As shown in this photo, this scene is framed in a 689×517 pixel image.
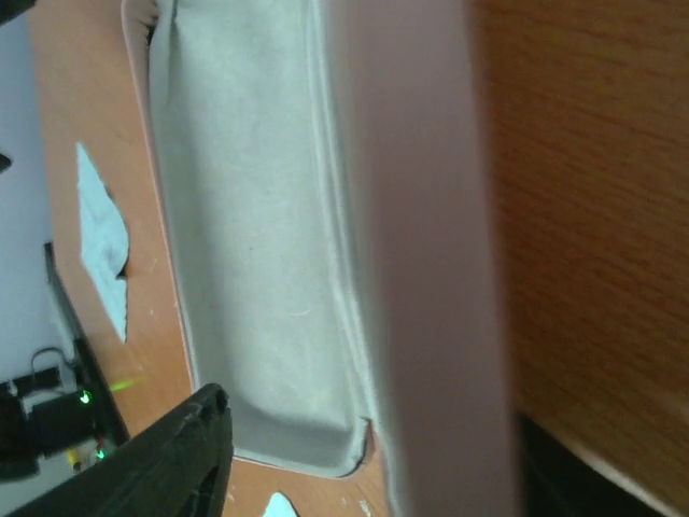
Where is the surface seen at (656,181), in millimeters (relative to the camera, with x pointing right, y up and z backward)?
(53, 13, -71)

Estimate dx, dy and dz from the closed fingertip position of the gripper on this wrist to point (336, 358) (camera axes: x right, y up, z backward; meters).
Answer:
(-0.004, 0.002, -0.031)

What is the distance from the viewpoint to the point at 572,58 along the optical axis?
0.08 m

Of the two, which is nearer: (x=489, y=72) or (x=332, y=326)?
(x=489, y=72)

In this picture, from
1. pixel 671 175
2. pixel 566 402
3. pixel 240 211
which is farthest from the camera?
pixel 240 211

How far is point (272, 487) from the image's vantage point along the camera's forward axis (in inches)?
8.10

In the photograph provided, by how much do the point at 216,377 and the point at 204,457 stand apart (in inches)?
3.68

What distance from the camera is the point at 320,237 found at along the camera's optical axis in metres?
0.12

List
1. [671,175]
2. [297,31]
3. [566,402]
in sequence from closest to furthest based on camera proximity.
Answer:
[671,175] < [566,402] < [297,31]

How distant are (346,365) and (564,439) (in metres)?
0.06

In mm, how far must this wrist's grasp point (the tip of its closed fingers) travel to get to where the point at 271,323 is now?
59

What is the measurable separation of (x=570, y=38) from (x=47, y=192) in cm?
66.4

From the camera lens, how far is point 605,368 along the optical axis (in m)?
0.08

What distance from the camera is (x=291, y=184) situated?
0.421 ft

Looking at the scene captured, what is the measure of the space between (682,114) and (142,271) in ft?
1.01

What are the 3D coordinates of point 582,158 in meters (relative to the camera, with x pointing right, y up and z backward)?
(0.045, 0.018, -0.079)

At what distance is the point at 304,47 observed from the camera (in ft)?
0.36

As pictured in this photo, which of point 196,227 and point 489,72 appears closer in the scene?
point 489,72

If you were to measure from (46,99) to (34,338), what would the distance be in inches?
19.68

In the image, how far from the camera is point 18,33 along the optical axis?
50.2cm

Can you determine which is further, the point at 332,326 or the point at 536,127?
the point at 332,326

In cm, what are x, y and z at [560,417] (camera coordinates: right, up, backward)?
(4.7, -3.5, -9.1)

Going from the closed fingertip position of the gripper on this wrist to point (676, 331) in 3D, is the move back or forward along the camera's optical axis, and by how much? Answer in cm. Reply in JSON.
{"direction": "back", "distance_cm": 2.3}

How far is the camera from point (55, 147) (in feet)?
1.54

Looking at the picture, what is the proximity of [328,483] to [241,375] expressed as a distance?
56 millimetres

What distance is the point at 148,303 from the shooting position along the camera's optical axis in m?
0.30

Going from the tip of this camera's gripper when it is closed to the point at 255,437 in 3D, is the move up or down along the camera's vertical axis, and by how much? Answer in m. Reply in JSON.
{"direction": "down", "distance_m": 0.035}
